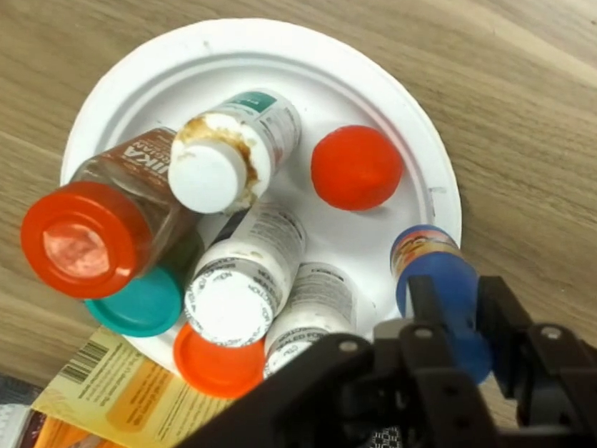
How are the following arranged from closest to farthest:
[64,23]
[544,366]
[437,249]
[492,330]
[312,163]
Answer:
1. [544,366]
2. [492,330]
3. [437,249]
4. [312,163]
5. [64,23]

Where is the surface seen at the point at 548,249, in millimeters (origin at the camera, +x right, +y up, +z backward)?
(144, -15, -288)

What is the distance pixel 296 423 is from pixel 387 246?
0.21 m

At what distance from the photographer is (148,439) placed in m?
0.28

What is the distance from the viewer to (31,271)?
0.35m

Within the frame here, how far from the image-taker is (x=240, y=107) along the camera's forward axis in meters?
0.23

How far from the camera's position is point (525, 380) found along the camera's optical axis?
4.85 inches

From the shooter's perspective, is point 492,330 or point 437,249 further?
point 437,249

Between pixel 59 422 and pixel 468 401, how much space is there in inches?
10.74

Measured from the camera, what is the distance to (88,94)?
29.8 cm

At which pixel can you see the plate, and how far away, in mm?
[246, 33], 254 mm

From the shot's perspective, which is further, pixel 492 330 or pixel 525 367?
pixel 492 330

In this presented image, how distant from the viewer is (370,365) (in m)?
0.12

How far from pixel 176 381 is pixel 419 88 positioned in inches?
8.74

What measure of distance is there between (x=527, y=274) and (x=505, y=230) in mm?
32

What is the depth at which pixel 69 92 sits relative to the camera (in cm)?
29.9

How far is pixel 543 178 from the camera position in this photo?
27.3cm

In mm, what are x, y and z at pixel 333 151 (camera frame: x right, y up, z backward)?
(17, 35, -250)
